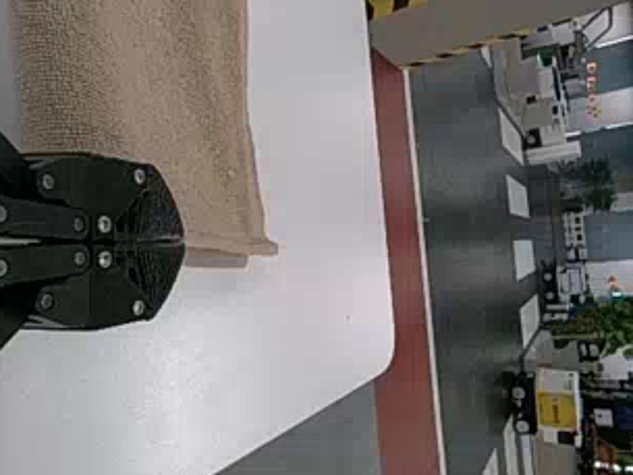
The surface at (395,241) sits 268 centimetres from the camera.
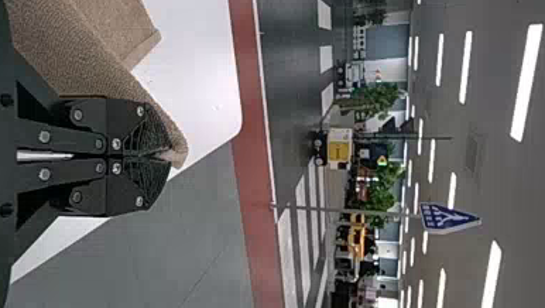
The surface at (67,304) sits 119 centimetres from the camera.
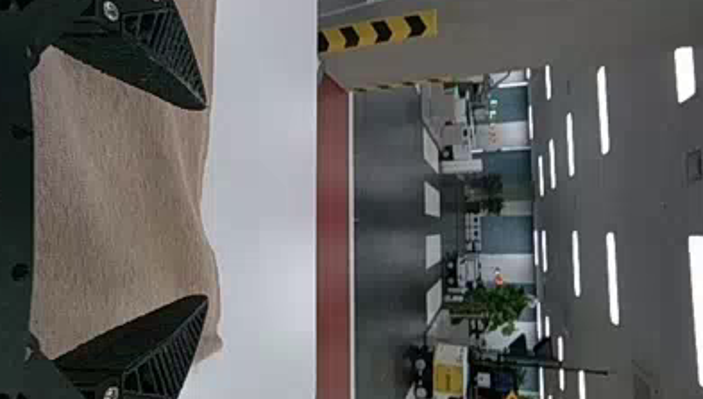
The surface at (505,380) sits 1184 centimetres from the camera.
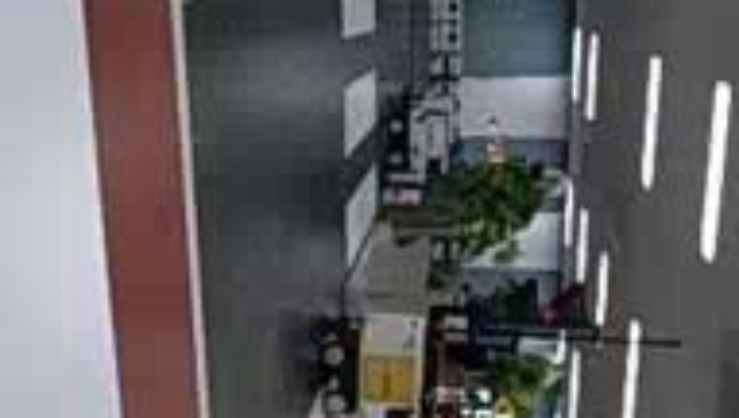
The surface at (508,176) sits 969 centimetres from the camera.
